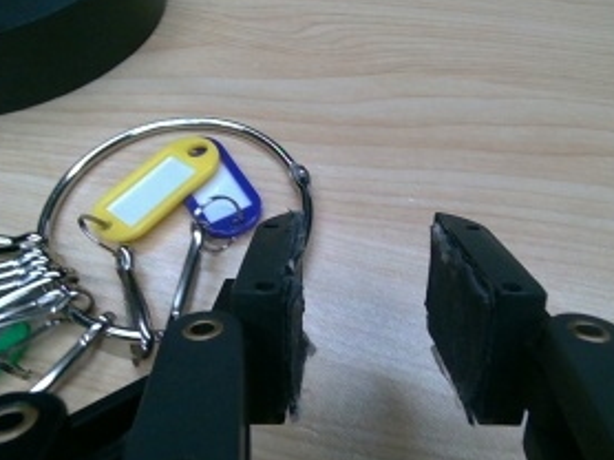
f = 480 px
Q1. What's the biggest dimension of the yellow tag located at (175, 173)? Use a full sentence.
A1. End to end, the yellow tag located at (175, 173) spans about 1.9 in.

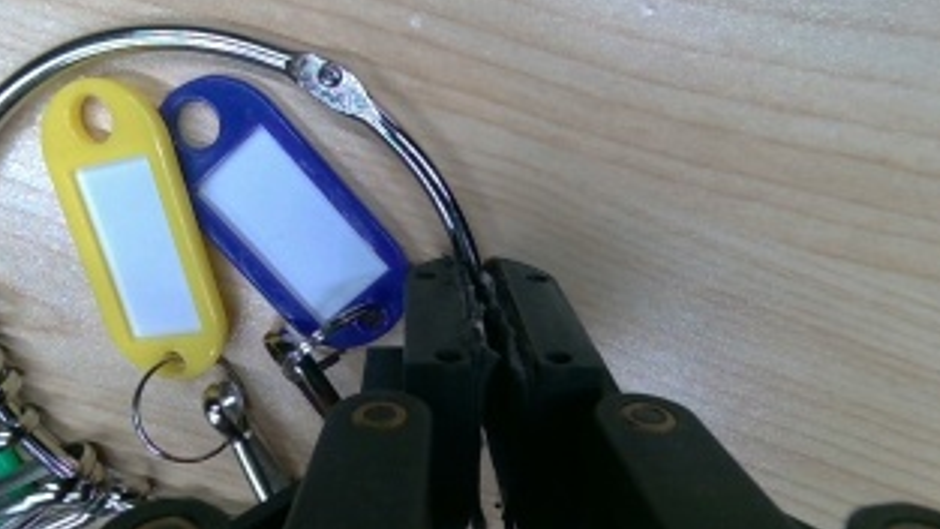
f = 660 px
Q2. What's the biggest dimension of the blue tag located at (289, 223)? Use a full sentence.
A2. End to end, the blue tag located at (289, 223) spans about 1.9 in.

